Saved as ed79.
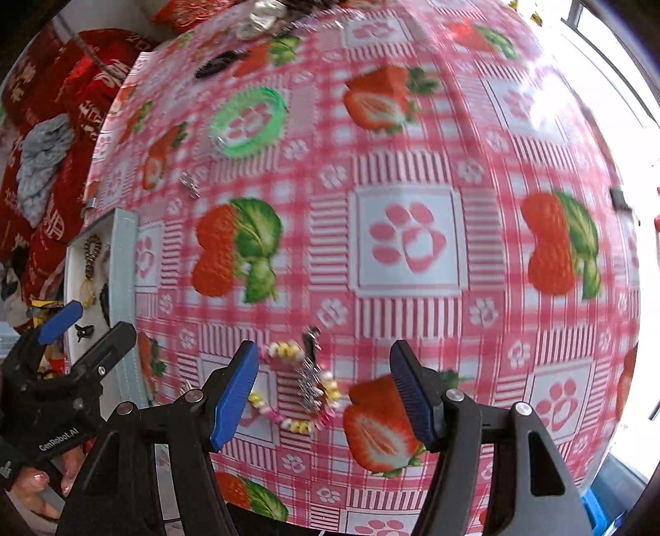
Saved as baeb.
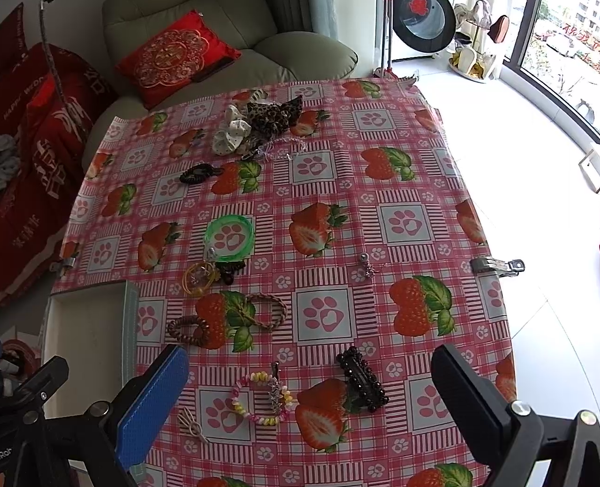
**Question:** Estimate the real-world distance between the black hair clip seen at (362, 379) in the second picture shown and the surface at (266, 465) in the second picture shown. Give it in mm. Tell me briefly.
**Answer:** That's roughly 154 mm.

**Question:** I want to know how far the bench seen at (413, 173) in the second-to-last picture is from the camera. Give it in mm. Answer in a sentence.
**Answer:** The camera is 151 mm from the bench seen at (413, 173) in the second-to-last picture.

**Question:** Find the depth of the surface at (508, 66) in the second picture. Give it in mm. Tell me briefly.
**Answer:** Depth: 1470 mm.

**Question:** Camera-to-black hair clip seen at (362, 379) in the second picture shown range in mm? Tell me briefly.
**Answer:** About 290 mm.

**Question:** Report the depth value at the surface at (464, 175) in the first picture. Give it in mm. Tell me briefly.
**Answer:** Depth: 142 mm.

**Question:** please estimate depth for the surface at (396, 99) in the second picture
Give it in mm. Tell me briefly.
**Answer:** About 547 mm.

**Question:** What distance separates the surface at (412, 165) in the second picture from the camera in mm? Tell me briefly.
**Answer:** Around 448 mm.

